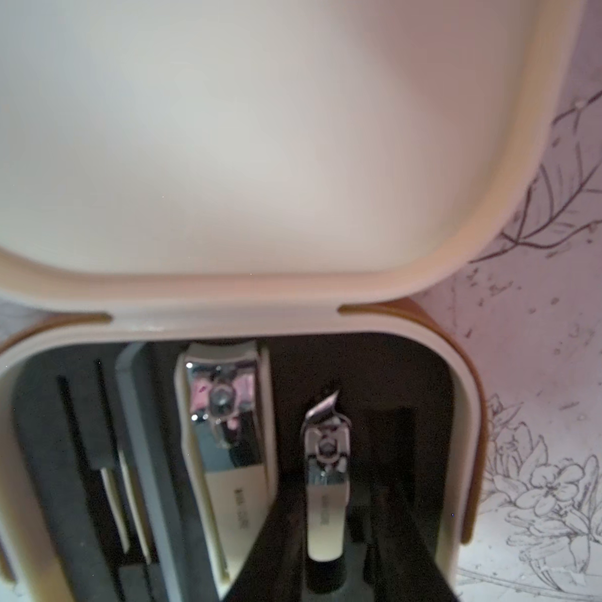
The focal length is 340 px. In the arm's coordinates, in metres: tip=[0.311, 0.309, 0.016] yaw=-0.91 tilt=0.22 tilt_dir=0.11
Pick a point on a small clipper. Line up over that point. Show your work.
Small clipper: pixel (326, 459)
Spot straight below the gripper: (341, 486)
Offset right in the image ~ -0.004 m
Offset up in the image ~ 0.017 m
Image right, in the arm's axes = (cos(yaw), sin(yaw)) = (cos(-0.91), sin(-0.91)) = (0.614, -0.790)
Image up, in the arm's axes = (-sin(yaw), cos(yaw)) = (0.790, 0.614)
Move = offset right * image right + offset up * image up = -0.004 * (0.614, -0.790) + 0.017 * (0.790, 0.614) = (0.011, 0.014) m
New position = tip + move = (0.311, 0.309) + (0.011, 0.014) = (0.322, 0.323) m
Distance to move = sqrt(0.011**2 + 0.014**2) = 0.018 m
Lined up before the move (within 0.02 m)? 0.018 < 0.02, so yes
